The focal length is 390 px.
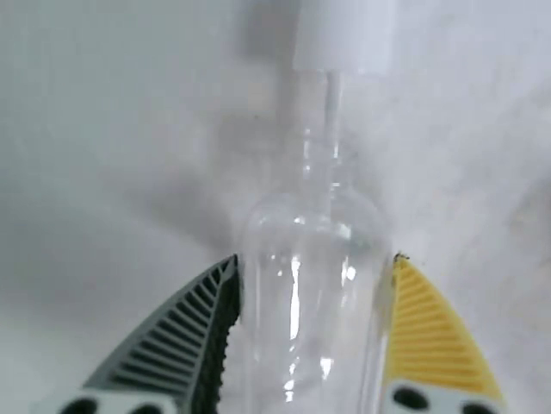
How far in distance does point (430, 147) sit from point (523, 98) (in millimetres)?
25

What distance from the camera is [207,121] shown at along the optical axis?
0.334 feet

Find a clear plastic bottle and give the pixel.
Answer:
(310, 294)

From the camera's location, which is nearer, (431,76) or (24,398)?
(431,76)

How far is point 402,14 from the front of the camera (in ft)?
0.297

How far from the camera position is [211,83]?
0.319 feet

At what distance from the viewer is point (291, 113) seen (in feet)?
0.335

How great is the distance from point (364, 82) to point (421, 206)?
0.132ft

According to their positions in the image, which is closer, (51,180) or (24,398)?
(51,180)

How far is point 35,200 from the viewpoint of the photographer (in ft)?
0.372

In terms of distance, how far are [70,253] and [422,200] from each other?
107 mm

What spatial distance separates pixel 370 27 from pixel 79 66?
0.231 ft

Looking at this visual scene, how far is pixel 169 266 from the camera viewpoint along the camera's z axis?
0.124m

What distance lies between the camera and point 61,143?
0.345ft

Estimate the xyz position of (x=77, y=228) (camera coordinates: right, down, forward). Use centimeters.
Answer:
(-5.7, 0.7, 11.7)

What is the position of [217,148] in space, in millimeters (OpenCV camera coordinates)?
(-14, -15, 105)

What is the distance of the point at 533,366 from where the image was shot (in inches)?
5.83
